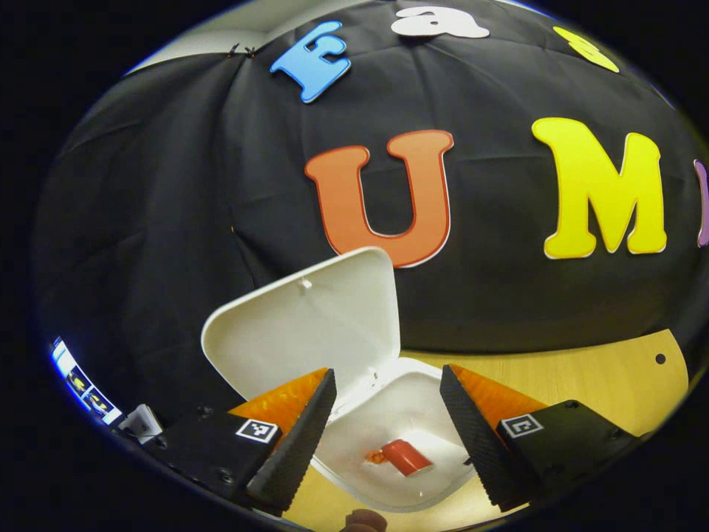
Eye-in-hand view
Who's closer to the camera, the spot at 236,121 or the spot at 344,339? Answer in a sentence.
Comparing how far the spot at 236,121 and the spot at 344,339 are from the camera, the nearer is the spot at 344,339.

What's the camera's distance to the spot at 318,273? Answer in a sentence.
The image puts the spot at 318,273 at a depth of 17.6 centimetres.

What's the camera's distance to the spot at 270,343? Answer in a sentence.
The spot at 270,343 has a depth from the camera of 16.5 centimetres.

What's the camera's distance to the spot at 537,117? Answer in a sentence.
The image puts the spot at 537,117 at a depth of 21.8 centimetres.

